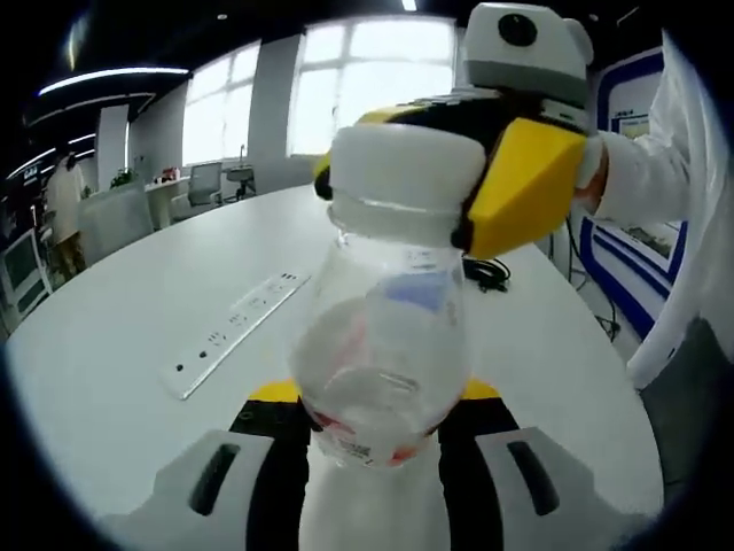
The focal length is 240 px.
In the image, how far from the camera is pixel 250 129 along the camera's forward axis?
2.345 metres

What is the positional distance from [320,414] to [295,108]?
9.715 feet

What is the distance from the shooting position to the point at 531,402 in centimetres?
19.2

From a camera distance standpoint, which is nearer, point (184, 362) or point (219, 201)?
point (184, 362)

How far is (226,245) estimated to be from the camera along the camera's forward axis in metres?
0.475

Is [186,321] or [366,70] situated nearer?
[186,321]

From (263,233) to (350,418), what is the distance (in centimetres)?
57.6

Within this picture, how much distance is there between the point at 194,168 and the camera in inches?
81.78

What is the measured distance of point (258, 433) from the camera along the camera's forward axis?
61mm

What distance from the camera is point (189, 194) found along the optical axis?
209.8 centimetres

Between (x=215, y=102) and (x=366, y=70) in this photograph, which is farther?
(x=215, y=102)

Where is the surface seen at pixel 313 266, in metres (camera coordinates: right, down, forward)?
(-0.108, -0.011, 0.421)

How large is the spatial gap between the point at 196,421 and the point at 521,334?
0.405m

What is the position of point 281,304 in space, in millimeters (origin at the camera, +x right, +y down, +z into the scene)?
(-128, 44, 314)

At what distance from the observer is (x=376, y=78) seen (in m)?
1.864

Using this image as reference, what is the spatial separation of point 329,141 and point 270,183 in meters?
0.903

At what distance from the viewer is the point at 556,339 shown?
0.940 ft
